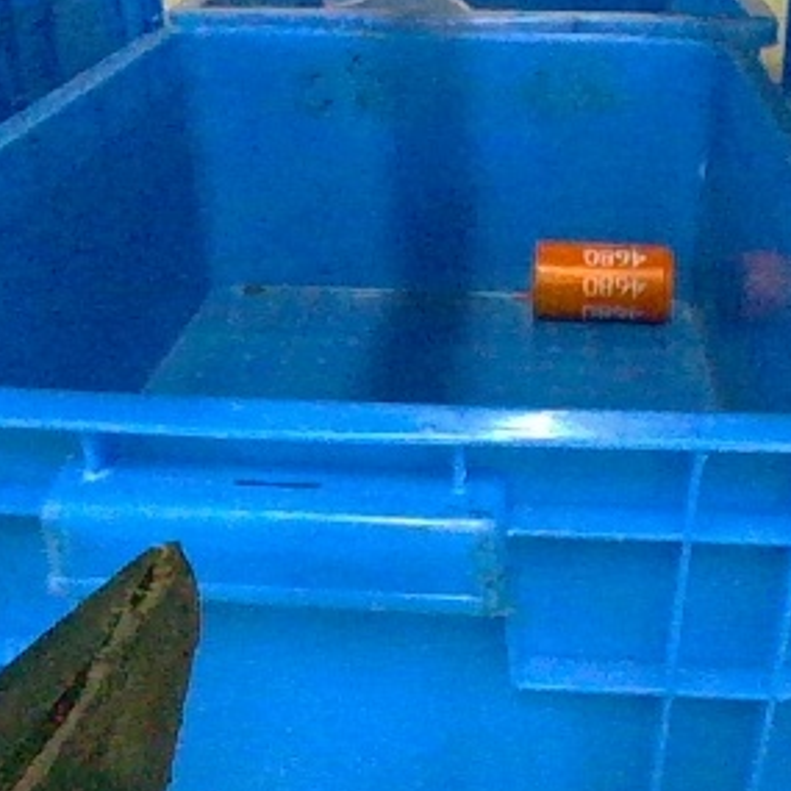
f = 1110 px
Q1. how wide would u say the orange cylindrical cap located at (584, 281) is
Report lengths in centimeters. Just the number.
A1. 4.3

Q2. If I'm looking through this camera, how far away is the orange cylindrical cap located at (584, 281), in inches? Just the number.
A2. 24.5

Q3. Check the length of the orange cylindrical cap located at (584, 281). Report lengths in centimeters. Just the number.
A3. 7.8

